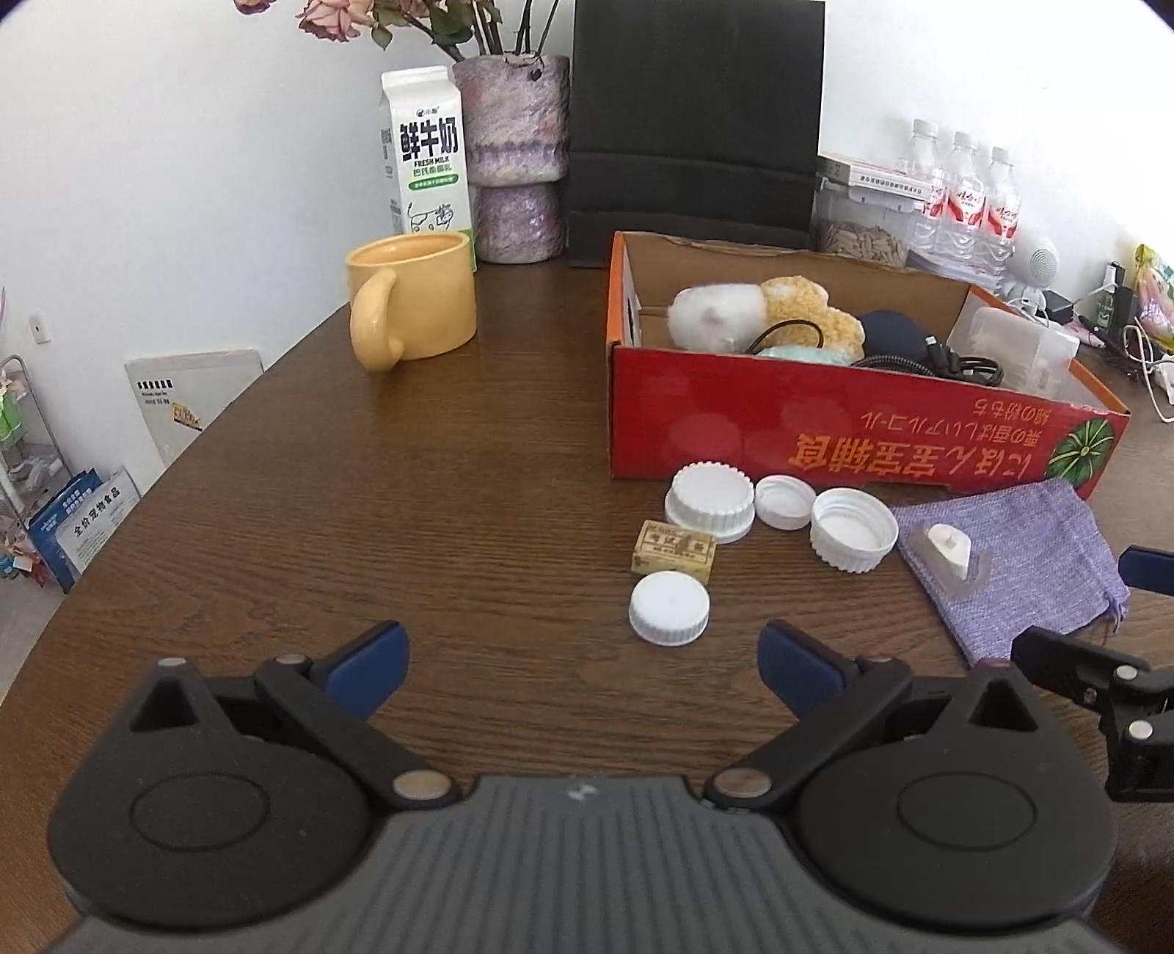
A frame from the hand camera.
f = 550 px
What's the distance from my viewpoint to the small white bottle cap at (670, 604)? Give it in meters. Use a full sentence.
The estimated depth of the small white bottle cap at (670, 604) from the camera is 0.195 meters.

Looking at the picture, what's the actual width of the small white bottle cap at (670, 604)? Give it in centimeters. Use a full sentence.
The estimated width of the small white bottle cap at (670, 604) is 2.9 centimeters.

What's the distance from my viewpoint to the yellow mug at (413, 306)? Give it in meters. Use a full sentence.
The camera is separated from the yellow mug at (413, 306) by 0.351 meters.

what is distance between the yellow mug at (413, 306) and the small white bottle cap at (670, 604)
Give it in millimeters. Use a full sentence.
The vector from the yellow mug at (413, 306) to the small white bottle cap at (670, 604) has a length of 273 millimeters.

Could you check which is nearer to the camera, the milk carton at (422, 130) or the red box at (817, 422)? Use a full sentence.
Comparing how far the milk carton at (422, 130) and the red box at (817, 422) are from the camera, the nearer is the red box.

